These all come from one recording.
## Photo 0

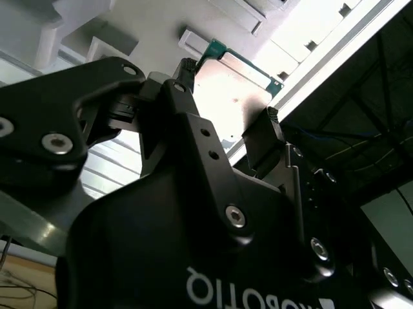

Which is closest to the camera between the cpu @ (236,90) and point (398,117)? Comparing the cpu @ (236,90) with point (398,117), the nearer to the camera is the cpu @ (236,90).
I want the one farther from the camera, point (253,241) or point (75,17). Comparing how far point (253,241) and point (75,17) are from the camera, the farther is point (75,17).
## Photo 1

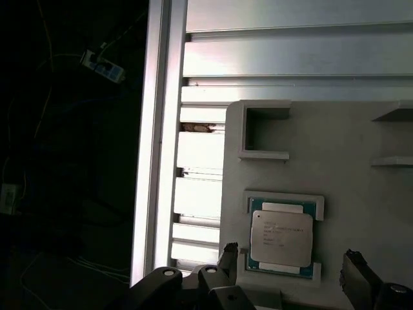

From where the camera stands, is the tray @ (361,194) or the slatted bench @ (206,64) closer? When the tray @ (361,194) and the slatted bench @ (206,64) are compared by distance to the camera, the closer is the tray.
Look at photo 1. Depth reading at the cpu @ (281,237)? The distance from the camera to the cpu @ (281,237) is 183 millimetres.
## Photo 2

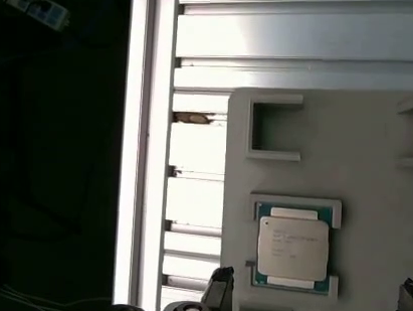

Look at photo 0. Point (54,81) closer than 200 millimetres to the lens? Yep.
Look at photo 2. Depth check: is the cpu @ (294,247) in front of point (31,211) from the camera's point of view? Yep.
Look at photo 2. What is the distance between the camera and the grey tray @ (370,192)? The grey tray @ (370,192) has a depth from the camera of 263 millimetres.
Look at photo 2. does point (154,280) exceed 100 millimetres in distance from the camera Yep.
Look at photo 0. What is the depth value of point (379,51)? From the lens, point (379,51) is about 958 millimetres away.
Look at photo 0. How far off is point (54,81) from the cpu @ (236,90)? The distance from the cpu @ (236,90) to point (54,81) is 92 millimetres.
